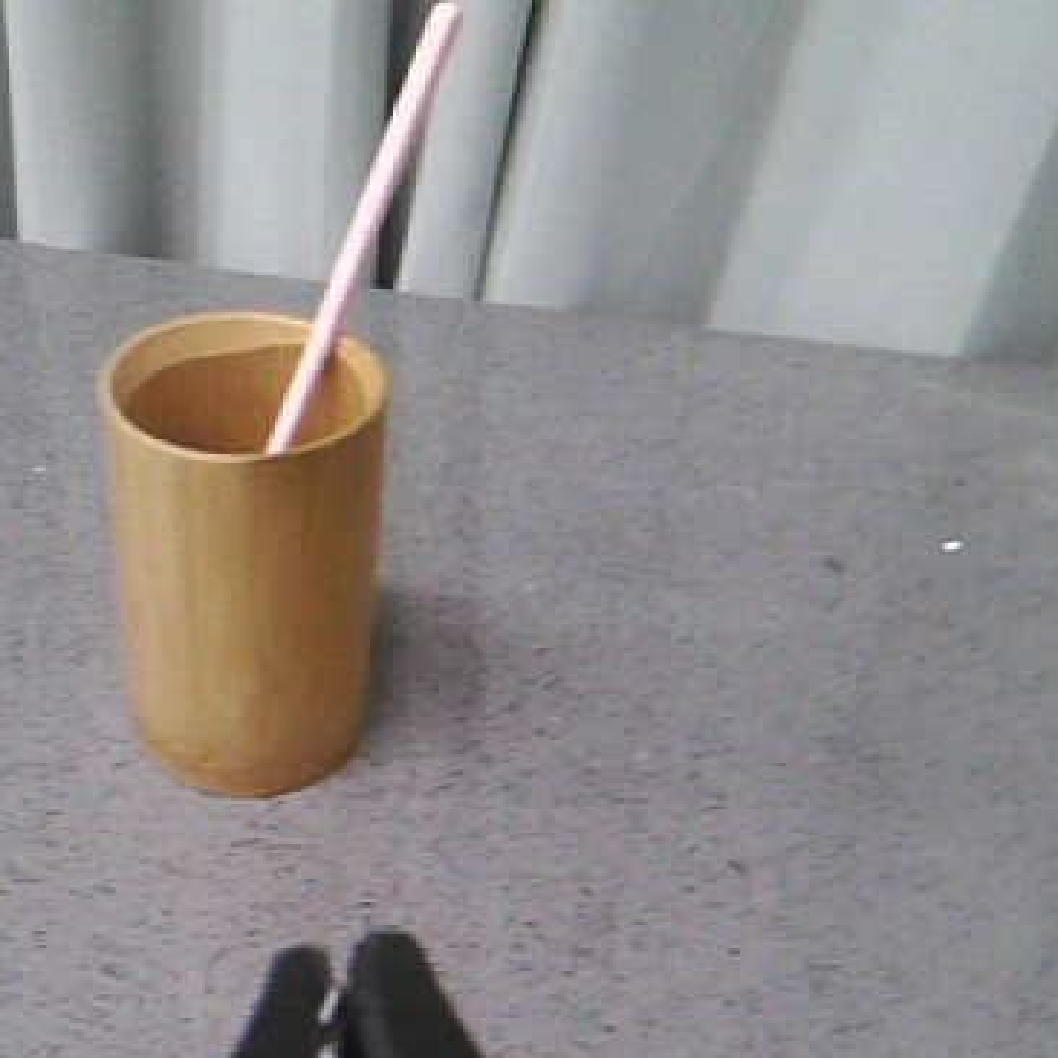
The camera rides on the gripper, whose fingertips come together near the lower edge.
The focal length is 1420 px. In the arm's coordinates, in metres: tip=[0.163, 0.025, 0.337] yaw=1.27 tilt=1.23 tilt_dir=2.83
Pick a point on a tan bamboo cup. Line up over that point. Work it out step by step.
Tan bamboo cup: at (247, 547)
Spot straight below the gripper: below the image
Error right in the image ≈ -0.027 m
Error up in the image ≈ 0.241 m
Image right, in the arm's axes = (cos(yaw), sin(yaw)) = (cos(1.27), sin(1.27)) = (0.296, 0.955)
Image up, in the arm's axes = (-sin(yaw), cos(yaw)) = (-0.955, 0.296)
Move = error right · image right + error up · image up = -0.027 · (0.296, 0.955) + 0.241 · (-0.955, 0.296) = (-0.238, 0.046) m
Goal = tip + move = (0.163, 0.025) + (-0.238, 0.046) = (-0.075, 0.071) m
Distance to move = √((-0.238)² + 0.046²) = 0.242 m
Lined up to begin with (within 0.02 m)? 0.242 ≥ 0.02, so no
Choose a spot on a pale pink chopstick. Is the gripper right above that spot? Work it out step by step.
Pale pink chopstick: at (414, 93)
Spot straight below the gripper: below the image
Error right in the image ≈ 0.019 m
Error up in the image ≈ 0.336 m
Image right, in the arm's axes = (cos(yaw), sin(yaw)) = (cos(1.27), sin(1.27)) = (0.296, 0.955)
Image up, in the arm's axes = (-sin(yaw), cos(yaw)) = (-0.955, 0.296)
Move = error right · image right + error up · image up = 0.019 · (0.296, 0.955) + 0.336 · (-0.955, 0.296) = (-0.315, 0.118) m
Goal = tip + move = (0.163, 0.025) + (-0.315, 0.118) = (-0.152, 0.143) m
Distance to move = √((-0.315)² + 0.118²) = 0.336 m
Lined up (within 0.02 m)? 0.336 ≥ 0.02, so no
